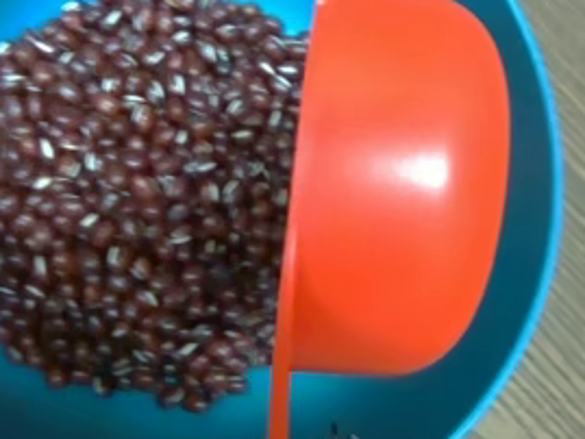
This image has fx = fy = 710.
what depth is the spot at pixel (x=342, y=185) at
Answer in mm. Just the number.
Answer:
103
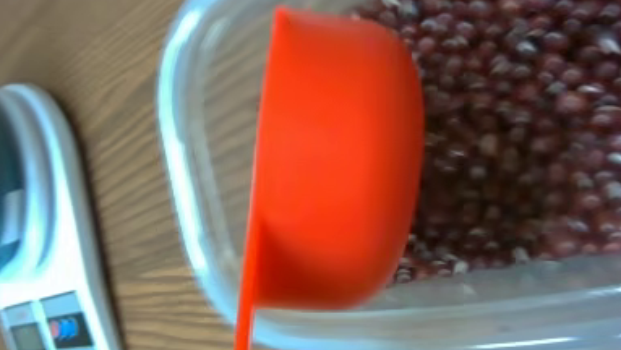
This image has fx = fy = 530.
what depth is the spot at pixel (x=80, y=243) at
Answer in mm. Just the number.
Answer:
322
